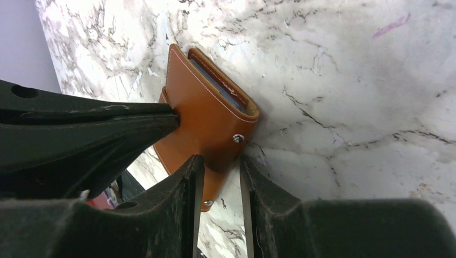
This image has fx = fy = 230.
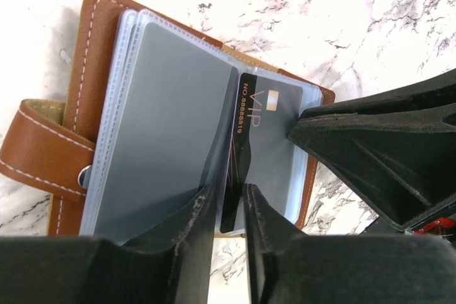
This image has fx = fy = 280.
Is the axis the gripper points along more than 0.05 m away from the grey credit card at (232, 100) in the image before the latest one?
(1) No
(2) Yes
(1)
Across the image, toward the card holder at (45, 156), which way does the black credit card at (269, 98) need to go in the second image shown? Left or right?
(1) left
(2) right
(1)
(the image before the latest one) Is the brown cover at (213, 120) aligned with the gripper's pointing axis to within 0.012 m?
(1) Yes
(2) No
(2)
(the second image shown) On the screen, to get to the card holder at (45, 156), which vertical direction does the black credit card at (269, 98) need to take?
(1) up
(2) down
(2)
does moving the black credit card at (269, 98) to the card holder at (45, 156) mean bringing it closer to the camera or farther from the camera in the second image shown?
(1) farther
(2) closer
(2)
